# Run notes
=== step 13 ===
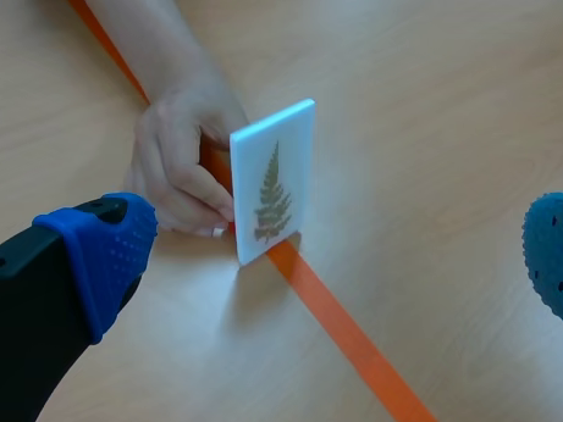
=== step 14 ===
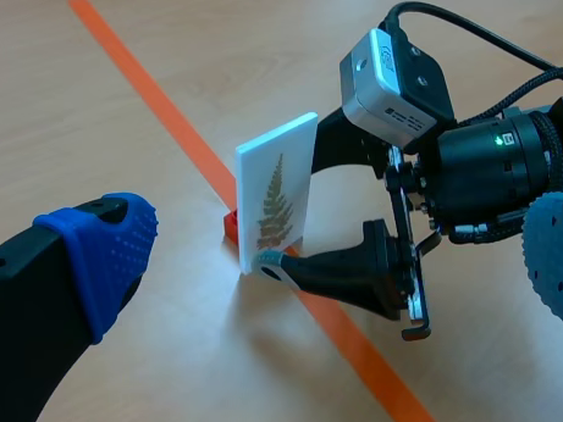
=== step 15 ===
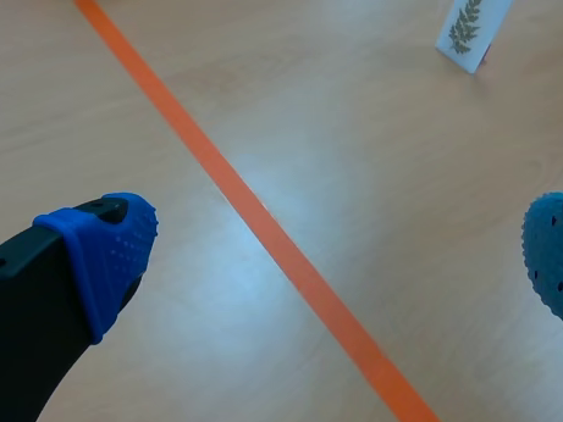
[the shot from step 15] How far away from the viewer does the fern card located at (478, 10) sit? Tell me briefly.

Estimated at 449 millimetres.

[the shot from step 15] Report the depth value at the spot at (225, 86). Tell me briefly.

430 millimetres or so.

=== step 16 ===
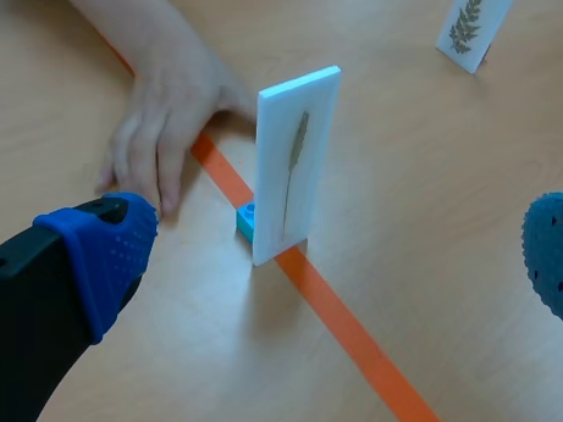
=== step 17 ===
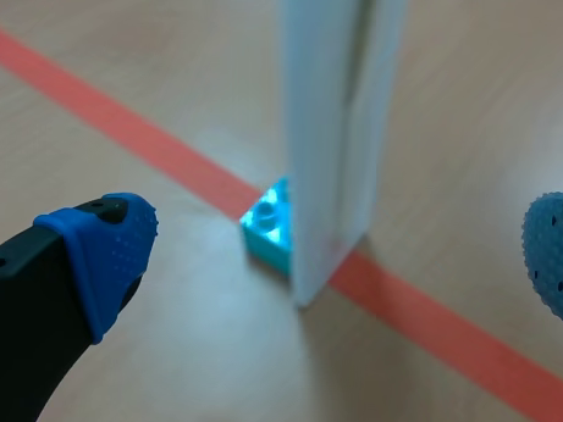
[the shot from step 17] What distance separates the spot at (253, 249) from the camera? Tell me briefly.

Roughly 190 millimetres.

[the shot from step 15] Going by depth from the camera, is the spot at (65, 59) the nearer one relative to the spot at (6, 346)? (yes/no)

no

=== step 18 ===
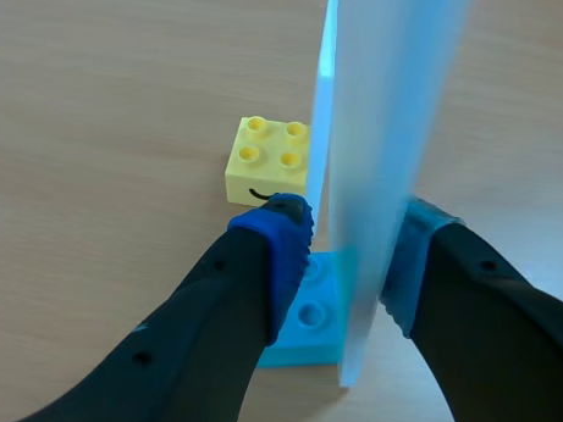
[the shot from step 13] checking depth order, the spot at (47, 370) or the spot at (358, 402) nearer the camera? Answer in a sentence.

Pretty sure it's the spot at (47, 370).

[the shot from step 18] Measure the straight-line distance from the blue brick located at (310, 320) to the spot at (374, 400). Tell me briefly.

About 37 millimetres apart.

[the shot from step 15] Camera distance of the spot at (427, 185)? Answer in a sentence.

It's about 384 millimetres away.

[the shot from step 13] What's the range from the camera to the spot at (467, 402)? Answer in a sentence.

I'd say 288 millimetres.

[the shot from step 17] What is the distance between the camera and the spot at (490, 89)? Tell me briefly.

Roughly 246 millimetres.

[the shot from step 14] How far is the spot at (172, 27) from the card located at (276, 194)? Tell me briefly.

About 284 millimetres, straight-line.

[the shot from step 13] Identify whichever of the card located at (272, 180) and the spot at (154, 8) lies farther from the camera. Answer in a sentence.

The spot at (154, 8) is deeper.

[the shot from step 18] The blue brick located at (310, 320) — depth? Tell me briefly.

About 145 millimetres from the camera.

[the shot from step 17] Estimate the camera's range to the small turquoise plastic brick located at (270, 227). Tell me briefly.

Somewhere near 177 millimetres.

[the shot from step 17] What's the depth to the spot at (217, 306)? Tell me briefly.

Looks like 182 millimetres.

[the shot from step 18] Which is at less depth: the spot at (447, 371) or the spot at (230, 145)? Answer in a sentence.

The spot at (447, 371) is closer to the camera.

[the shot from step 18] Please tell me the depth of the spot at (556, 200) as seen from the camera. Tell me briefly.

Approximately 204 millimetres.

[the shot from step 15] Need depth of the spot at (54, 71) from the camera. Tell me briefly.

Close to 422 millimetres.

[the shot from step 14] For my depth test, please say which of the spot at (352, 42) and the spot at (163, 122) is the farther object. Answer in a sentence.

The spot at (352, 42) lies farther out.

